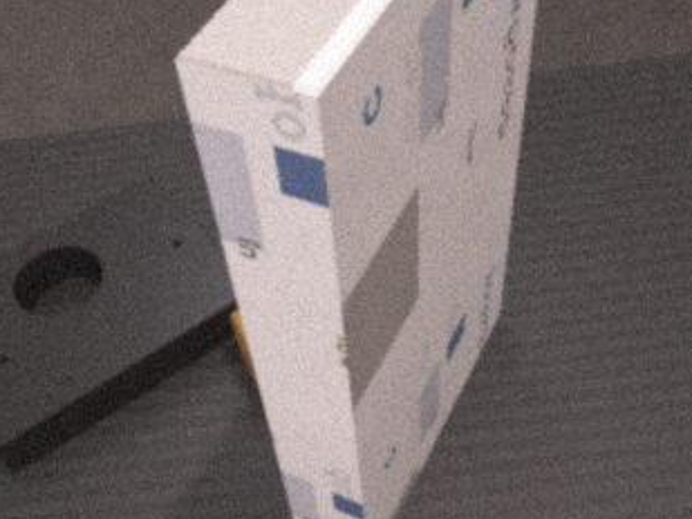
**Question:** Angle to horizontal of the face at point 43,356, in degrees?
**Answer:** 0

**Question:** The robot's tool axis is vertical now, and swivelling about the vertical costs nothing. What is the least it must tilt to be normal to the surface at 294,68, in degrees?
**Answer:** 0

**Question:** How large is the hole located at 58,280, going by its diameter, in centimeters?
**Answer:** 4

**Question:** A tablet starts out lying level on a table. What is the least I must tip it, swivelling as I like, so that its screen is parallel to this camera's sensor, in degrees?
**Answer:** 42

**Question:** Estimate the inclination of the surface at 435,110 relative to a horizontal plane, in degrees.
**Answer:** 90

